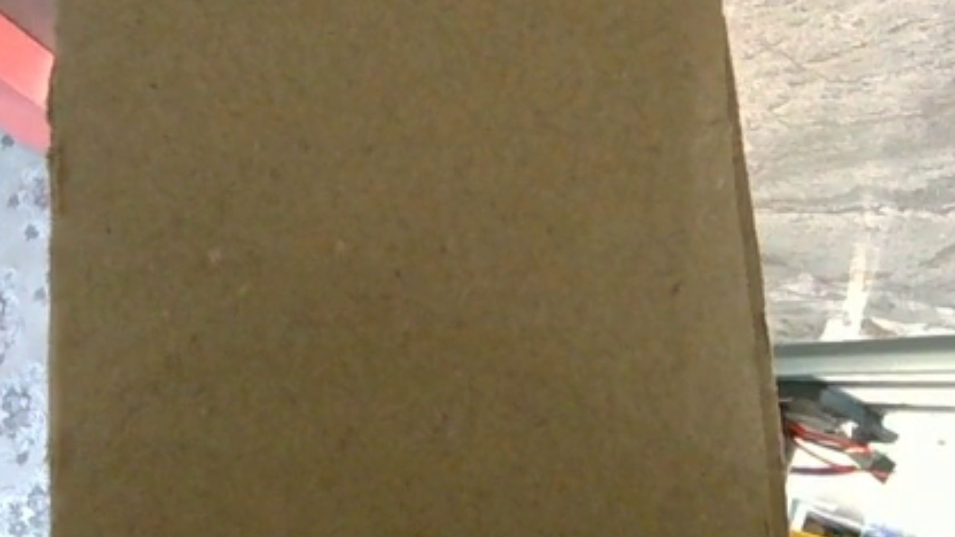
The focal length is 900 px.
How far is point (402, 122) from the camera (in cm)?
6.5
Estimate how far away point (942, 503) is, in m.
0.675
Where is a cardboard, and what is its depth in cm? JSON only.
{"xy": [416, 432], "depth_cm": 6.3}
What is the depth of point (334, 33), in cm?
6.6
